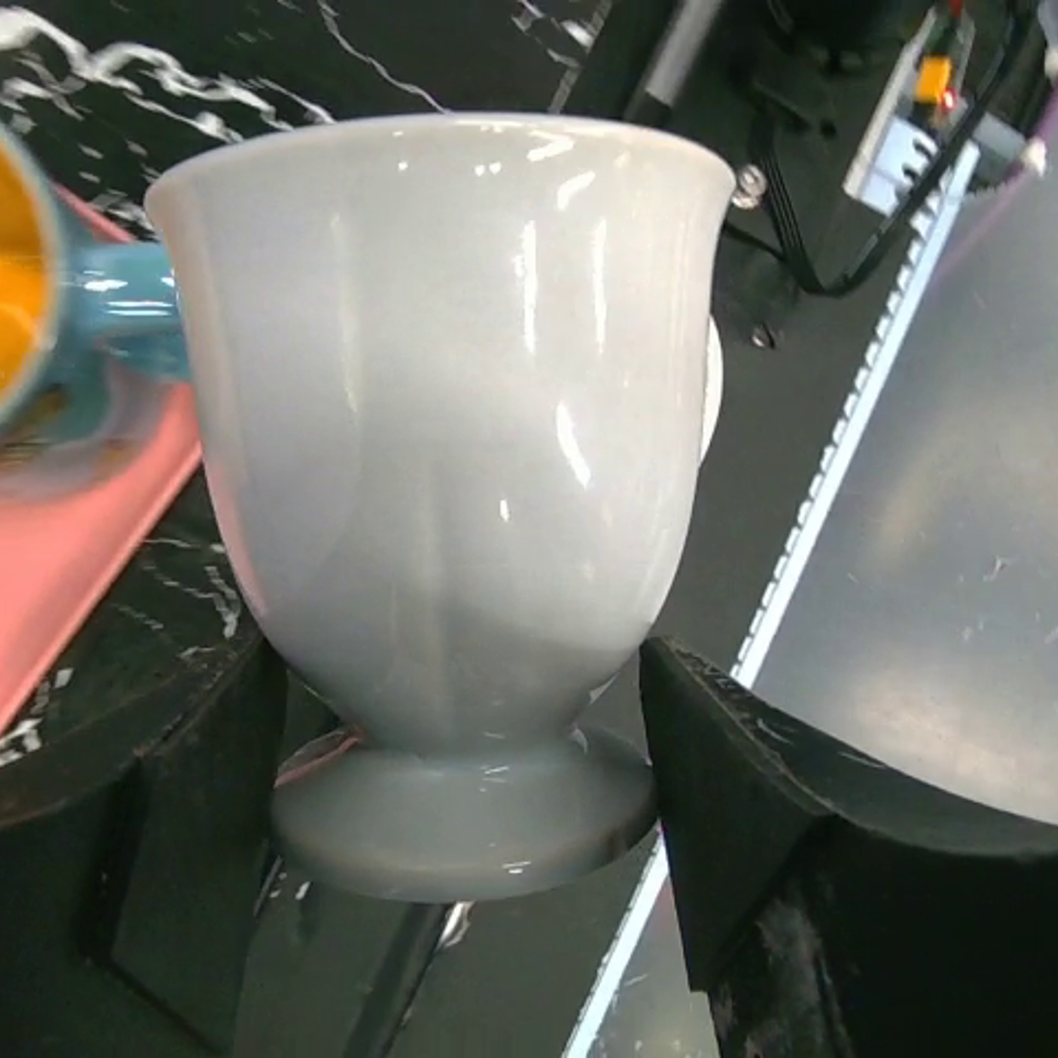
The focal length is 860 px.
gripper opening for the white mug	2.5 inches
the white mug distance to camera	3.7 inches
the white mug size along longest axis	3.8 inches
